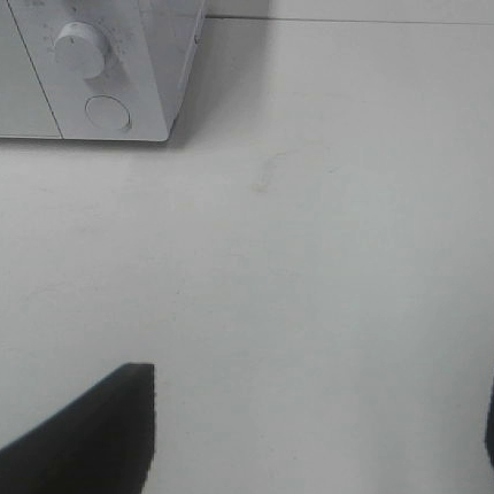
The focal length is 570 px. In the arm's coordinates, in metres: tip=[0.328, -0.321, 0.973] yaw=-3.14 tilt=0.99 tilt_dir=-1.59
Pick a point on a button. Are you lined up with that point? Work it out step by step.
Button: at (107, 112)
Where the gripper would land if lowered vertically: below the image
Error right in the image: about -0.167 m
Error up in the image: about 0.335 m
Image right, in the arm's axes = (cos(yaw), sin(yaw)) = (cos(-3.14), sin(-3.14)) = (-1.000, -0.002)
Image up, in the arm's axes = (-sin(yaw), cos(yaw)) = (0.002, -1.000)
Move = error right * image right + error up * image up = -0.167 * (-1.000, -0.002) + 0.335 * (0.002, -1.000) = (0.168, -0.335) m
New position = tip + move = (0.328, -0.321) + (0.168, -0.335) = (0.496, -0.656) m
Length of the move = sqrt(0.168^2 + (-0.335)^2) = 0.375 m
Lined up (within 0.02 m)? 0.375 >= 0.02, so no
